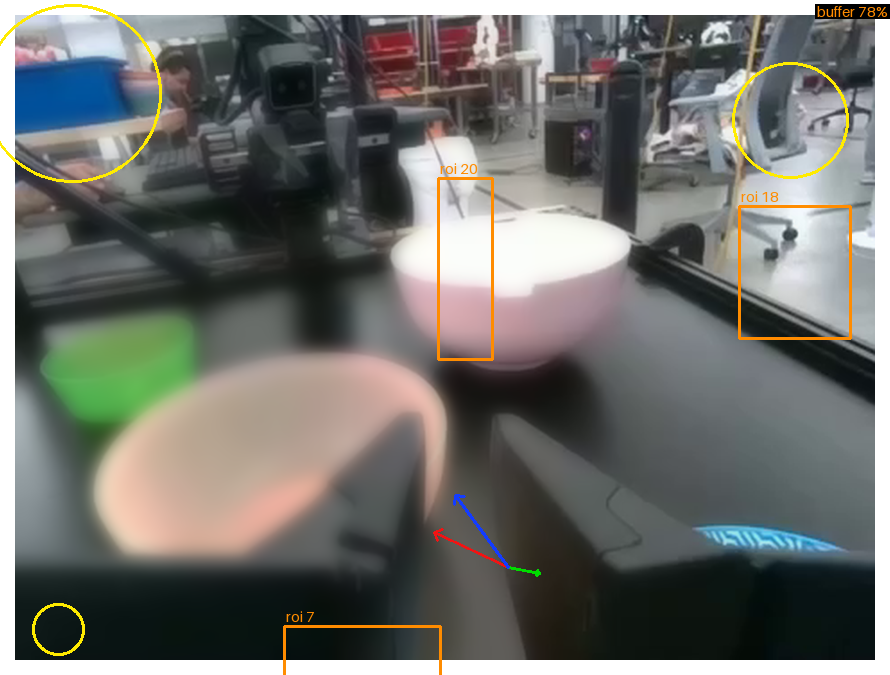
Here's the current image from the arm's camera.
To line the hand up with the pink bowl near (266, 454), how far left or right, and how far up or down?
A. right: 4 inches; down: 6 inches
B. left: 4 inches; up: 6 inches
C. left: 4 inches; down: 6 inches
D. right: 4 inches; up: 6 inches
C.

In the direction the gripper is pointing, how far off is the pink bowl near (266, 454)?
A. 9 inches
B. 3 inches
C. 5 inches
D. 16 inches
A.

